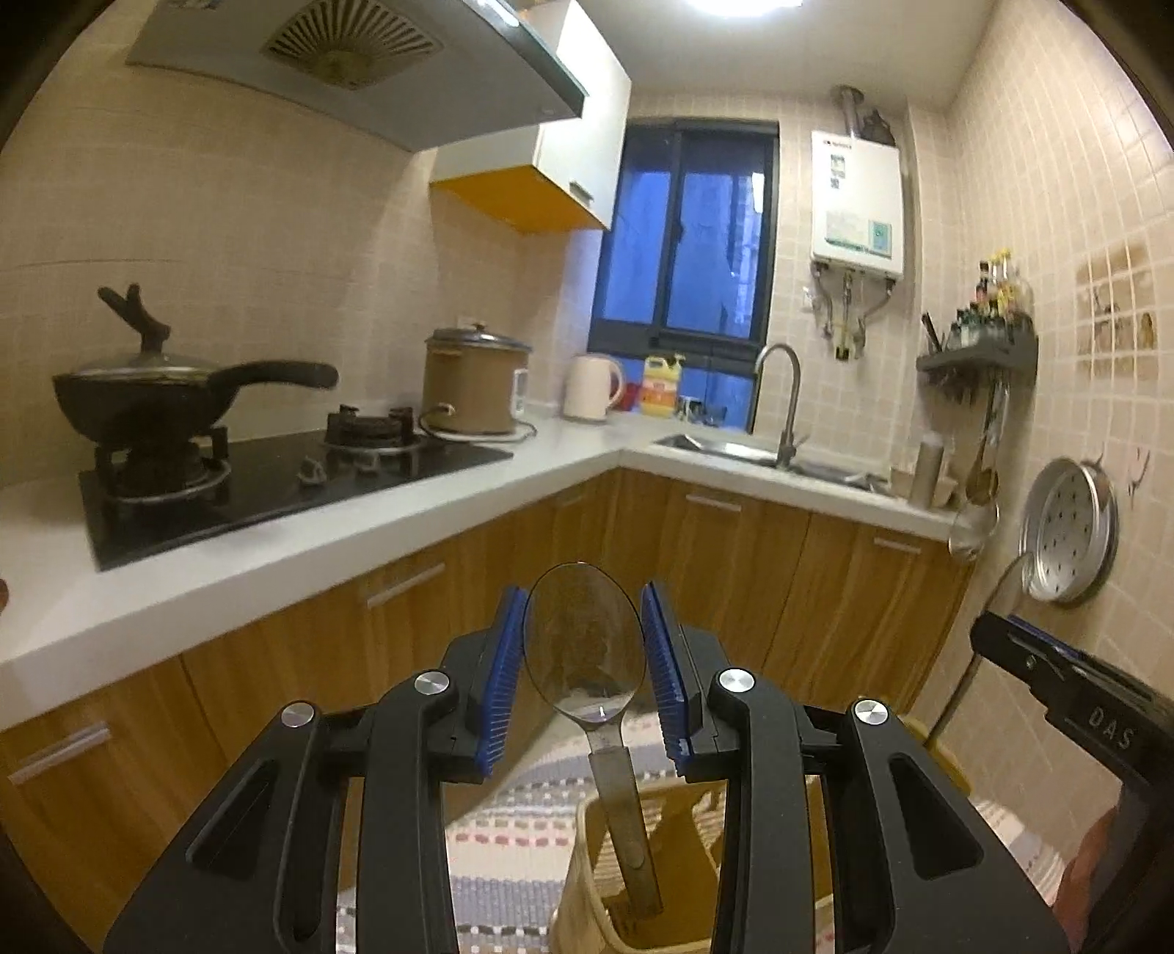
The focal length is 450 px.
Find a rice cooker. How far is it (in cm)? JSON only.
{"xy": [472, 381], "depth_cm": 100.4}
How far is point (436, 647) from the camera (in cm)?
61.6
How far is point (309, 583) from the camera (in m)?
0.368
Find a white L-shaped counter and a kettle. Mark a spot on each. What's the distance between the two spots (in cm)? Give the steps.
White L-shaped counter: pixel (220, 559), depth ≈ 29.9 cm
Kettle: pixel (591, 385), depth ≈ 153.1 cm
Gap across the image ≈ 53.4 cm
Depth gap = 153.1 - 29.9 = 123.2 cm
Distance = sqrt(gap across the image^2 + depth gap^2) = sqrt(53.4^2 + 123.2^2) = 134.3 cm
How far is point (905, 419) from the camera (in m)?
1.267
